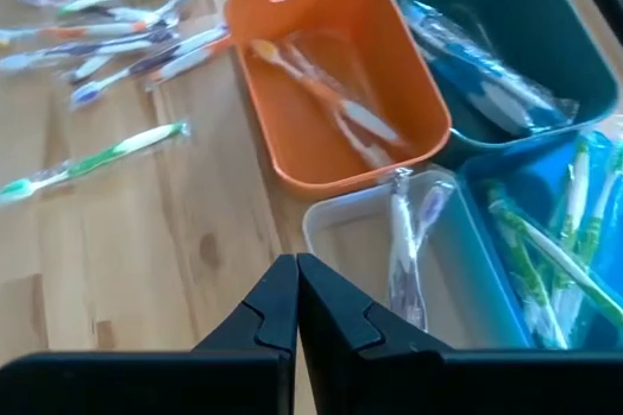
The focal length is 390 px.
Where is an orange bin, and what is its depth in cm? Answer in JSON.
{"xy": [343, 18], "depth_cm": 39.4}
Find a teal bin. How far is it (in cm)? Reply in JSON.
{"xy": [524, 16], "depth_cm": 36.7}
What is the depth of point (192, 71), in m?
0.410
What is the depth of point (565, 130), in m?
0.297
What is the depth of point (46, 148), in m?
0.389
